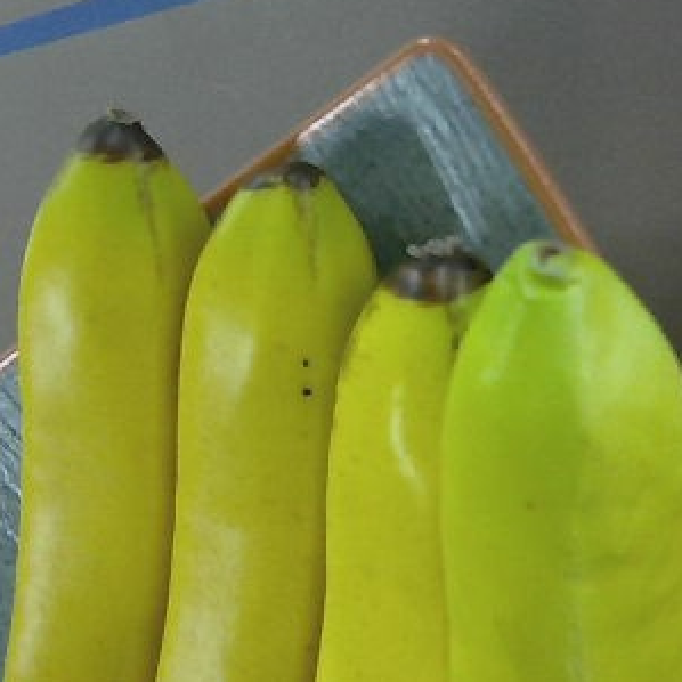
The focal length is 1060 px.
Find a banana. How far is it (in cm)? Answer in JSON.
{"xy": [119, 229], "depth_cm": 18.7}
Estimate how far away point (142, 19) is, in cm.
32.0
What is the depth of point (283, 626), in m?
0.17
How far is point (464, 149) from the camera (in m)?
0.19
